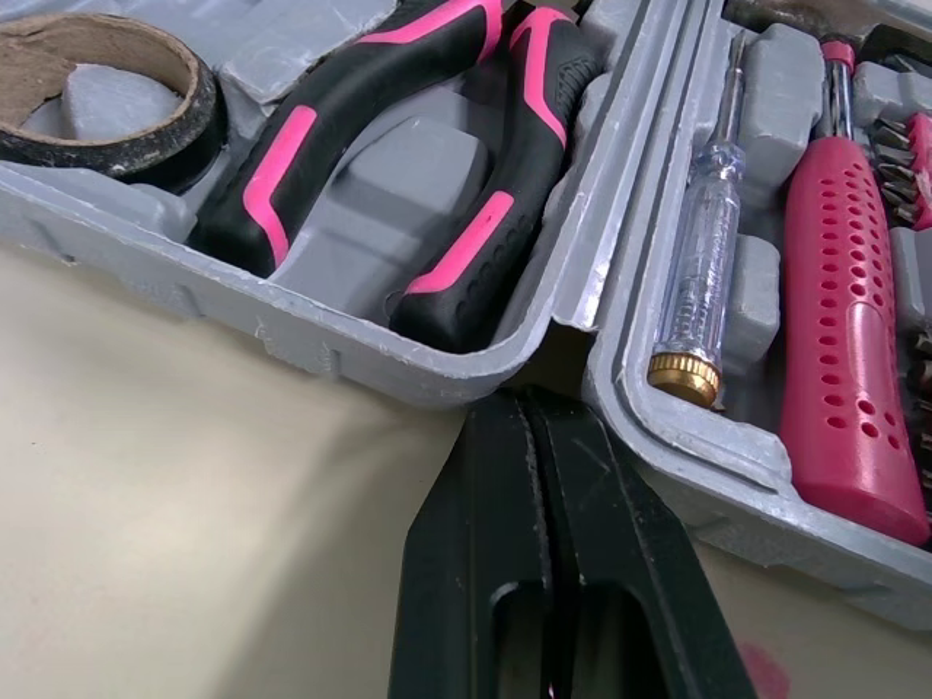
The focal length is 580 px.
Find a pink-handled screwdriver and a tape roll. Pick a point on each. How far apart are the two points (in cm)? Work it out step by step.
Pink-handled screwdriver: pixel (854, 334), depth ≈ 9.9 cm
Tape roll: pixel (86, 50), depth ≈ 10.3 cm
Gap across the image ≈ 14.6 cm
Depth gap = 10.3 - 9.9 = 0.4 cm
Straight-line distance = sqrt(gap across the image^2 + depth gap^2) = sqrt(14.6^2 + 0.4^2) = 14.6 cm
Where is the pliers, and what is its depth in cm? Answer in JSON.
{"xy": [503, 175], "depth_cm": 10.2}
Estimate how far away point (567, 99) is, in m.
0.119
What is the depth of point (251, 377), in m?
0.096
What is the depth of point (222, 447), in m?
0.090
